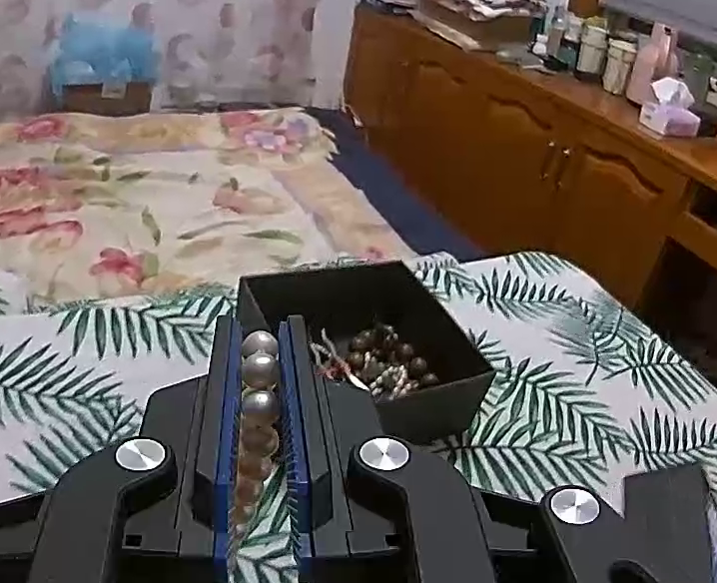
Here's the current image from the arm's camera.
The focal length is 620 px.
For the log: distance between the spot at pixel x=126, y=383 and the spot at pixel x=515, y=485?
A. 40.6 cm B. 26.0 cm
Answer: B.
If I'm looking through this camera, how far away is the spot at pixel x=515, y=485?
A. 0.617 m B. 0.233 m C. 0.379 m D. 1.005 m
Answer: C.
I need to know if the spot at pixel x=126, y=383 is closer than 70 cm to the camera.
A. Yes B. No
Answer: A.
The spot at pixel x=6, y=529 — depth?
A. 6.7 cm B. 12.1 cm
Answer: A.
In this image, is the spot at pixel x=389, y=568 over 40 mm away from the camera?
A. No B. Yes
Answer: B.
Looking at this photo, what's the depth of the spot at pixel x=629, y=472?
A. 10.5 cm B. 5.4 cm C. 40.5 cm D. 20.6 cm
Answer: C.
